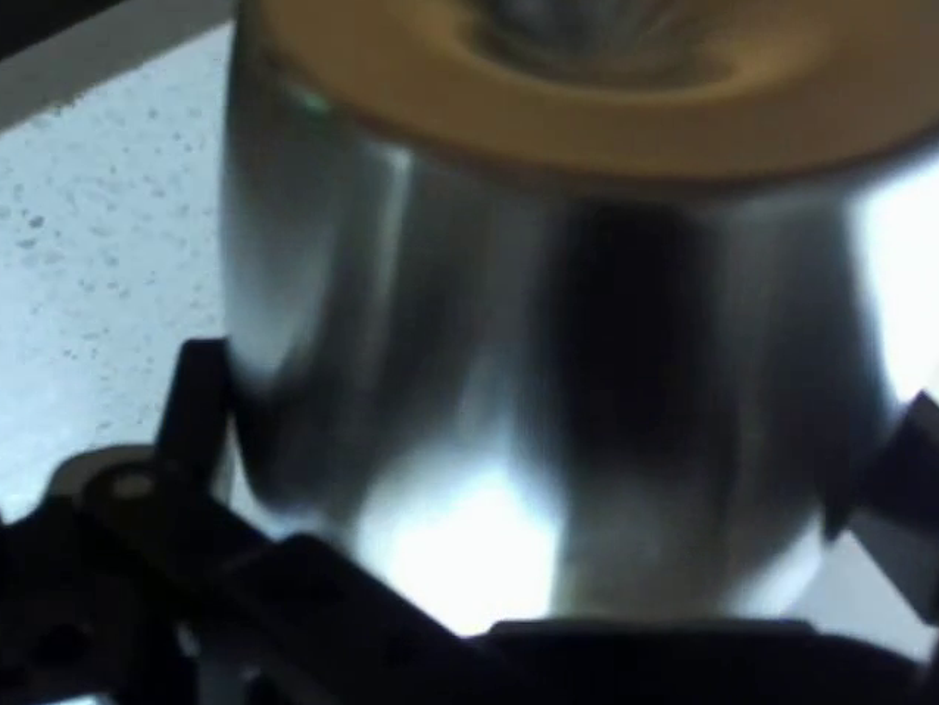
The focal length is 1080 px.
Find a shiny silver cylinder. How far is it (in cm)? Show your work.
Pixel: (598, 87)
Endpoints: (225, 238), (899, 272)
Apparent size = sqrt((899 - 225)^2 + (272 - 238)^2) = 675 px
Physical size: about 7.0 cm
Distance from the camera = focal length * physical size / apparent size = 1080 * 7.0 / 675 = 11.2 cm
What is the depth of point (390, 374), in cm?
11.2
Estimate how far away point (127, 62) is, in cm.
25.1
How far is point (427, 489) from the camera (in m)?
0.12
